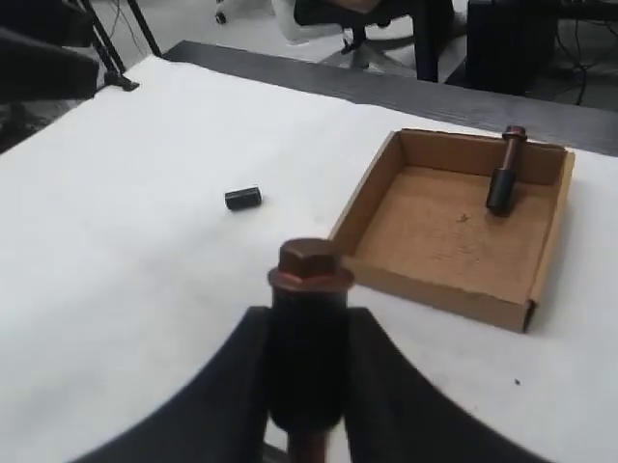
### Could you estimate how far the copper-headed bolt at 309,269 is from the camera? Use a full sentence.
Relative to the camera, the copper-headed bolt at 309,269 sits at a depth of 4.1 in.

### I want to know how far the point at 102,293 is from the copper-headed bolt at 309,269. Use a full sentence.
The point at 102,293 and the copper-headed bolt at 309,269 are 15.5 in apart.

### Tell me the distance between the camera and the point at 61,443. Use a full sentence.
Looking through the camera, the point at 61,443 is about 13.6 in away.

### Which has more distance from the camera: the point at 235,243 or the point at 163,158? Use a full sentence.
Of the point at 163,158 and the point at 235,243, the more remote from the camera is the point at 163,158.

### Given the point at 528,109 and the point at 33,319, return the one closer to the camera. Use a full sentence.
Checking the point at 528,109 against the point at 33,319, the one with less depth is the point at 33,319.

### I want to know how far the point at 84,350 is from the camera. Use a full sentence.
The camera is separated from the point at 84,350 by 15.7 in.

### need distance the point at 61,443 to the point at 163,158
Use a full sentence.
Measured point to point, the point at 61,443 and the point at 163,158 are 13.1 in apart.

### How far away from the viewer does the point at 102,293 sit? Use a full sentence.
The distance from the camera to the point at 102,293 is 17.4 in.

